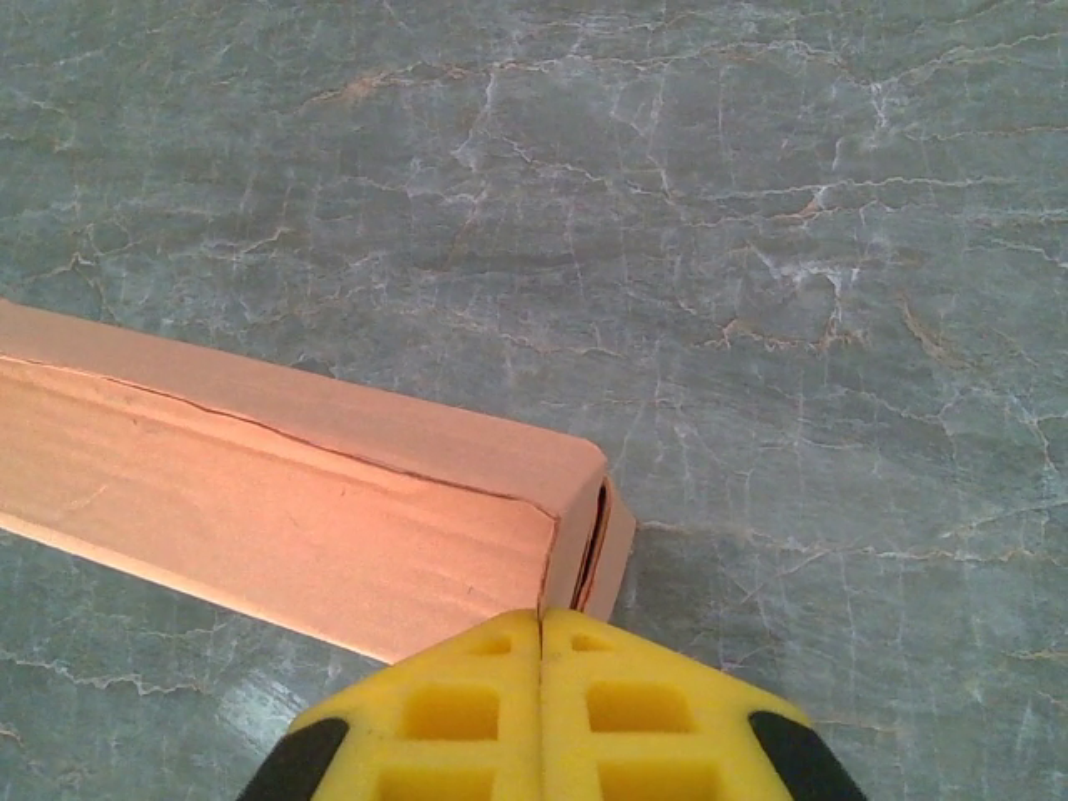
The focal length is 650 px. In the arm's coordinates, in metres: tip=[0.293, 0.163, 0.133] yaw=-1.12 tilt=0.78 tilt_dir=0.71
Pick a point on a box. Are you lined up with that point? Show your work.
Box: pixel (267, 503)
Spot straight below the gripper: (633, 615)
Offset right in the picture ≈ -0.054 m
Offset up in the picture ≈ 0.023 m
Picture right, in the arm's axes = (cos(yaw), sin(yaw)) = (cos(-1.12), sin(-1.12)) = (0.436, -0.900)
Picture up, in the arm's axes = (-sin(yaw), cos(yaw)) = (0.900, 0.436)
Move = offset right × picture right + offset up × picture up = -0.054 × (0.436, -0.900) + 0.023 × (0.900, 0.436) = (-0.003, 0.059) m
New position = tip + move = (0.293, 0.163) + (-0.003, 0.059) = (0.290, 0.222) m
Length of the move = √((-0.003)² + 0.059²) = 0.059 m
Lined up (within 0.02 m)? 0.059 ≥ 0.02, so no
